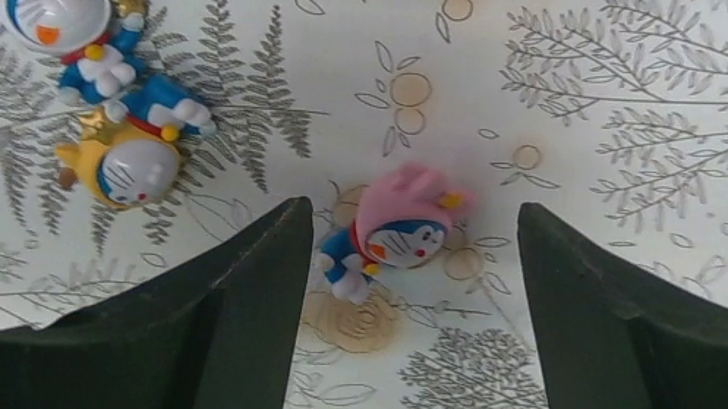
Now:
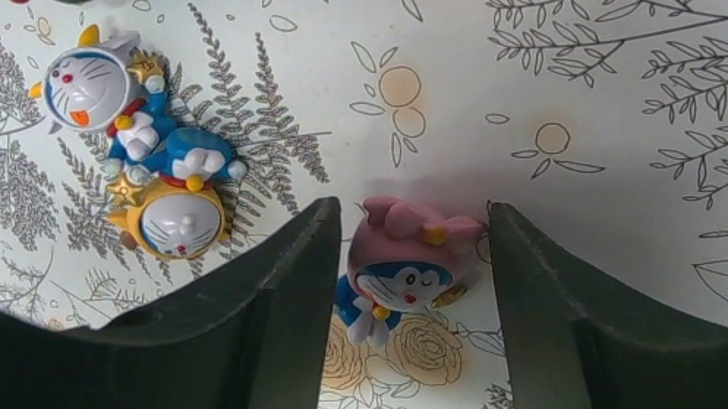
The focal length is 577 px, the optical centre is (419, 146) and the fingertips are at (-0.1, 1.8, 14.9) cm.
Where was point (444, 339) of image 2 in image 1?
[382, 311]
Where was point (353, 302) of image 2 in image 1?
[342, 261]
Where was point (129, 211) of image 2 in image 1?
[88, 147]
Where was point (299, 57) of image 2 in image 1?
[316, 40]
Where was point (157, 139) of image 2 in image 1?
[133, 79]
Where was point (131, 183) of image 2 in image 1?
[109, 120]
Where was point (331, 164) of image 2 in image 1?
[318, 142]
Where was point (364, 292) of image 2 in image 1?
[370, 248]
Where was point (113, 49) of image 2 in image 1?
out of view
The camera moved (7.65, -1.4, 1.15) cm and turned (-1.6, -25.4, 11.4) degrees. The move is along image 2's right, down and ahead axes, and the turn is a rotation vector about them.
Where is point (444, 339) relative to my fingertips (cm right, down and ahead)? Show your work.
In image 1: (382, 311)
Lens distortion: small
Without the rotation = (382, 311) rotated by (1.6, 25.4, -11.4) degrees = (683, 284)
Disparity in x = 683 - 444 = 239 px
Pixels from centre = 683 - 419 = 264 px
Depth = (focal length · move right - pixels from centre · move ahead) / disparity = (577 · 7.65 - 264 · 1.15) / 239 = (4414.05 - 303.6) / 239 = 4110.45 / 239 = 17.2 cm
Right of the camera = (x - centre x) · depth / focal length = (444 - 419) · 17.2 / 577 = 0.7 cm
Down from the camera = (y - centre y) · depth / focal length = (339 - 146) · 17.2 / 577 = 5.8 cm
Offset = (right, down, depth) - fingertips = (0.7, 5.8, 17.2) - (-0.1, 1.8, 14.9) = (0.8, 4.0, 2.3) cm
Is that point where the fingertips would close? no
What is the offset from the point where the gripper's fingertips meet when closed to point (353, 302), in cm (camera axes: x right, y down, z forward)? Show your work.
In image 1: (342, 261)
Lens distortion: small
Without the rotation = (342, 261) rotated by (1.6, 25.4, -11.4) degrees = (627, 236)
Disparity in x = 627 - 353 = 274 px
Pixels from centre = 627 - 419 = 208 px
Depth = (focal length · move right - pixels from centre · move ahead) / disparity = (577 · 7.65 - 208 · 1.15) / 274 = (4414.05 - 239.2) / 274 = 4174.85 / 274 = 15.2 cm
Right of the camera = (x - centre x) · depth / focal length = (353 - 419) · 15.2 / 577 = -1.7 cm
Down from the camera = (y - centre y) · depth / focal length = (302 - 146) · 15.2 / 577 = 4.1 cm
Offset = (right, down, depth) - fingertips = (-1.7, 4.1, 15.2) - (-0.1, 1.8, 14.9) = (-1.6, 2.3, 0.3) cm
Is that point where the fingertips would close? maybe
